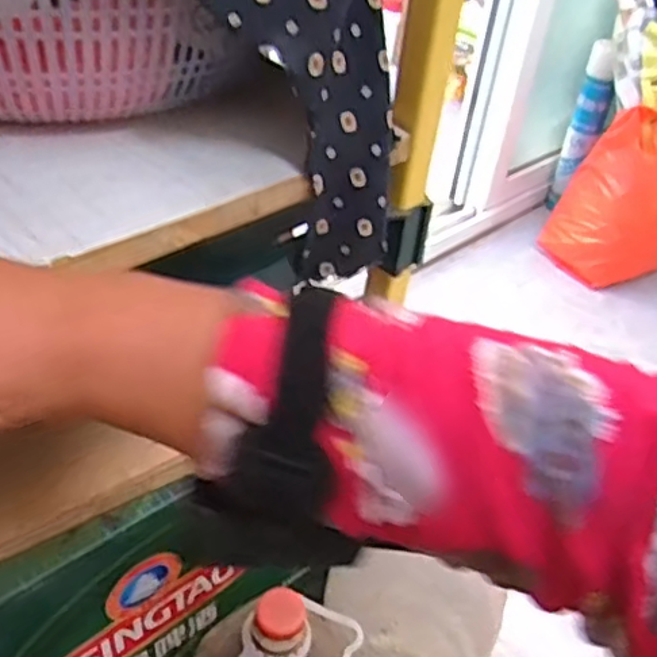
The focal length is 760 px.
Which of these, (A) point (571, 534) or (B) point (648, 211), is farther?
(B) point (648, 211)

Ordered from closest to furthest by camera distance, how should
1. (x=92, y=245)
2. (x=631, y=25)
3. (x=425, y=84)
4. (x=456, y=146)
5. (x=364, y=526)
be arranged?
(x=364, y=526)
(x=92, y=245)
(x=425, y=84)
(x=631, y=25)
(x=456, y=146)

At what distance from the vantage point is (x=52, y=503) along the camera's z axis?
0.46m

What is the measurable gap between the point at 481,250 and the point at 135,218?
44.18 inches

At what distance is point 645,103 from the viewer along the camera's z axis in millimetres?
1264

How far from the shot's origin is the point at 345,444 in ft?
0.74

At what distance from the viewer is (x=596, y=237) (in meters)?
1.30

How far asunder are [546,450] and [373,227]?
23.5 centimetres

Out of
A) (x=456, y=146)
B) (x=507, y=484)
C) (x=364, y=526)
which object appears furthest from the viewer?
(x=456, y=146)

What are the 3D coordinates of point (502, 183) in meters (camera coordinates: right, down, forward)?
(0.327, -0.273, 1.422)

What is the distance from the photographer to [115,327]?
0.769 feet

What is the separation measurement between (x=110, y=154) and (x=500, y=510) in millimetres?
279

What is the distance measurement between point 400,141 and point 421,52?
5.0 cm

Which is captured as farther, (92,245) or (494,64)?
(494,64)

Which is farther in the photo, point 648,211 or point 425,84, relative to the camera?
point 648,211

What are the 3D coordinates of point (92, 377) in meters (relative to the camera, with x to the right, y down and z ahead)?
(-0.070, 0.015, 0.232)

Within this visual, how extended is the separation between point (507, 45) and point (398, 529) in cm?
121.2

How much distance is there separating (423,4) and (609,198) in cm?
95.9

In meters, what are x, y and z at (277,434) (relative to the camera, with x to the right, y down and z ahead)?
(-0.015, 0.033, 0.234)

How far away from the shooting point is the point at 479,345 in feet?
0.79

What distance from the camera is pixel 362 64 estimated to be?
1.303ft

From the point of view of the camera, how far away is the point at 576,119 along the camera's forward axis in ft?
4.77

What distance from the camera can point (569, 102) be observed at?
144.6cm
